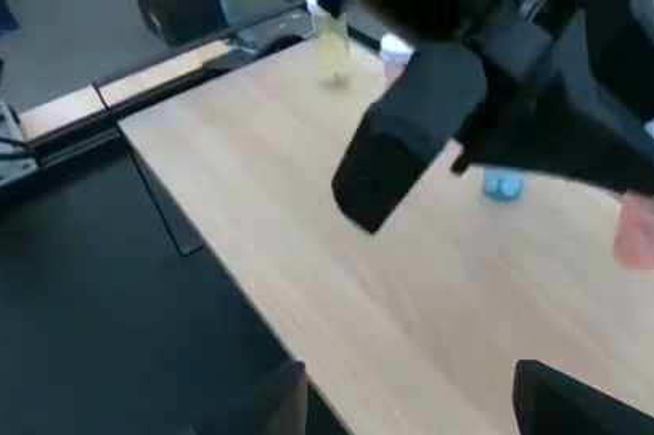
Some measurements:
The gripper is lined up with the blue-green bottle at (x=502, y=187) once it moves 2.7 in to the right and 0.4 in up.
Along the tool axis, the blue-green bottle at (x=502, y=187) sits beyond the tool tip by 7.6 in.
